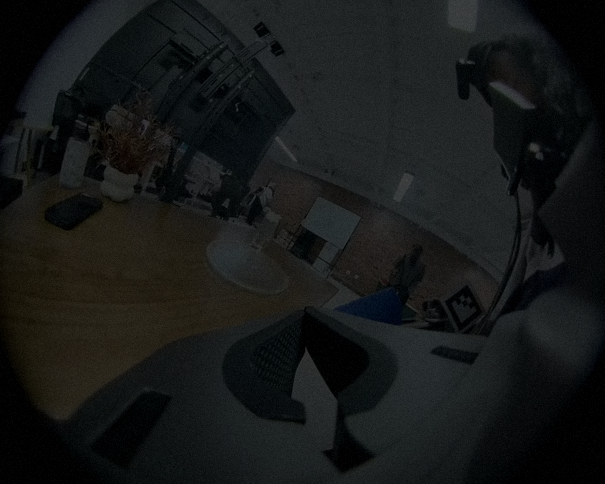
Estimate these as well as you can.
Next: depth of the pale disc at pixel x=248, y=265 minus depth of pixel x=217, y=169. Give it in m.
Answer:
Around -2.22 meters.
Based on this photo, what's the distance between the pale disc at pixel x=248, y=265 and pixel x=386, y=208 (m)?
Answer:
Around 4.25 meters.
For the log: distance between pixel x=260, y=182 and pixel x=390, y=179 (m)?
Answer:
Around 3.85 meters.
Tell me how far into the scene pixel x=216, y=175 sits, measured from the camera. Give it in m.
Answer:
Around 2.59 meters.
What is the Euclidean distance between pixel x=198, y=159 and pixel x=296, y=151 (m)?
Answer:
Around 2.76 meters.
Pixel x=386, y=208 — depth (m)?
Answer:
Around 3.69 meters.
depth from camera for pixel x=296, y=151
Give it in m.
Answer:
Around 3.96 meters.
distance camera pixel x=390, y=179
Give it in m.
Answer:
Around 2.95 meters.
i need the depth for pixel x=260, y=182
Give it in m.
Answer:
Around 4.44 meters.
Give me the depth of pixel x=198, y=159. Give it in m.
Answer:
Around 2.33 meters.
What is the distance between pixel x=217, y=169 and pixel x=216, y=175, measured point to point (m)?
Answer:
Around 0.14 meters.
